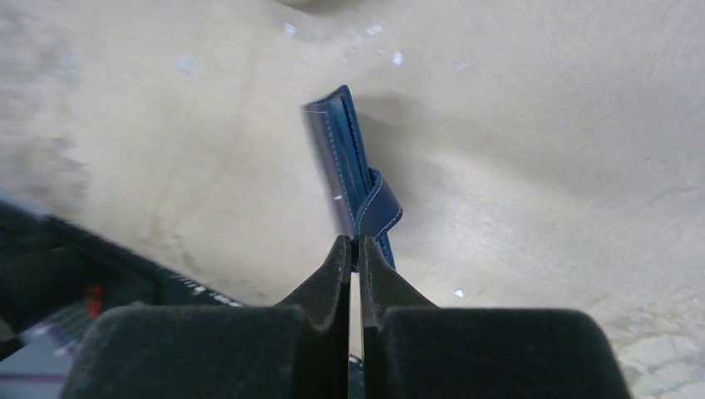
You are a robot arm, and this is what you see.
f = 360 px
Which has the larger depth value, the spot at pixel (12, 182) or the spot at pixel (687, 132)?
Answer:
The spot at pixel (12, 182)
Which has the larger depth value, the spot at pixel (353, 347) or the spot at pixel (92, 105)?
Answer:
The spot at pixel (92, 105)
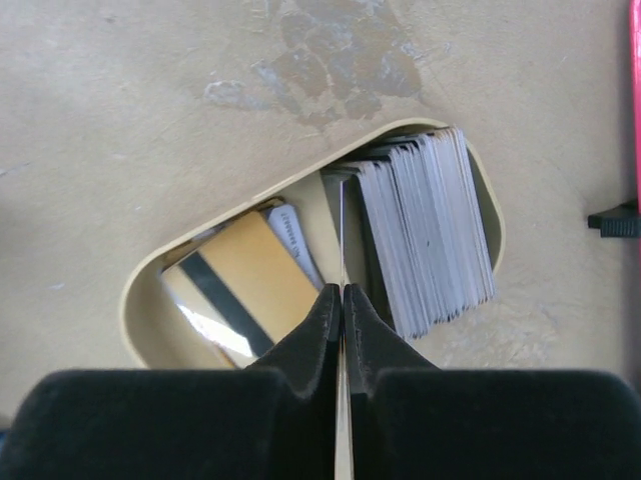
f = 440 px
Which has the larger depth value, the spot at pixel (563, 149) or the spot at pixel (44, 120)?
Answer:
The spot at pixel (563, 149)
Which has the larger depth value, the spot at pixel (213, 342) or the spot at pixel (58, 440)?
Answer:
The spot at pixel (213, 342)
